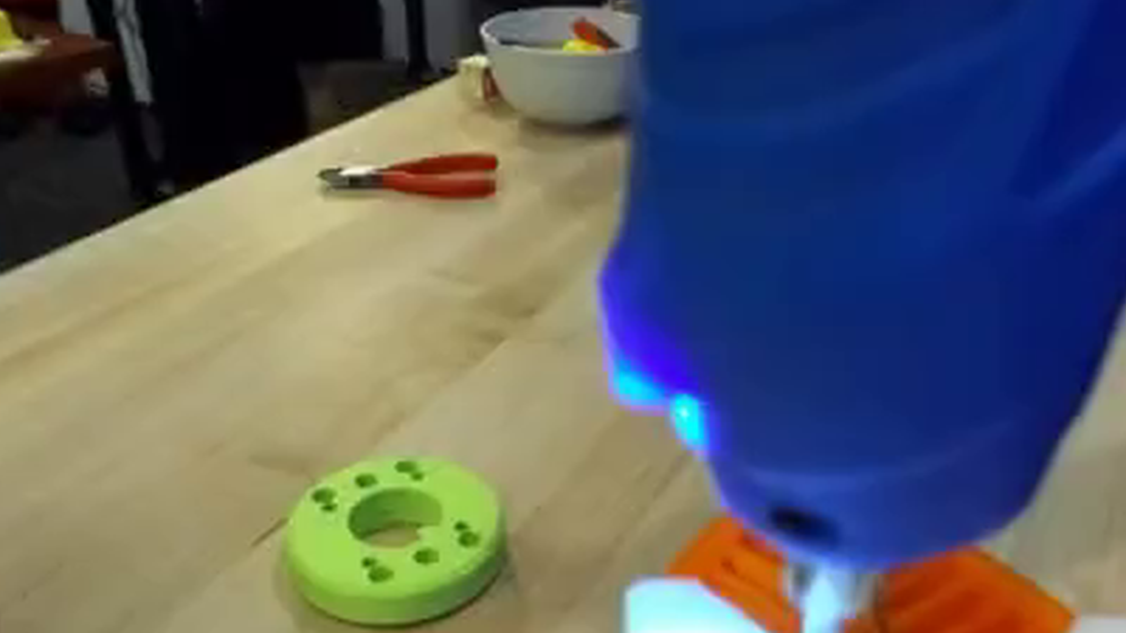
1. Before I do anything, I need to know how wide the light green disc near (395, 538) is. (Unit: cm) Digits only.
8.9
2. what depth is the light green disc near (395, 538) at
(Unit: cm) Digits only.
43.4
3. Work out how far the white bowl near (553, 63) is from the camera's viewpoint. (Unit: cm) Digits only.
80.9
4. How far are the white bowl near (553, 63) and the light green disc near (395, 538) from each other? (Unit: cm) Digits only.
51.5
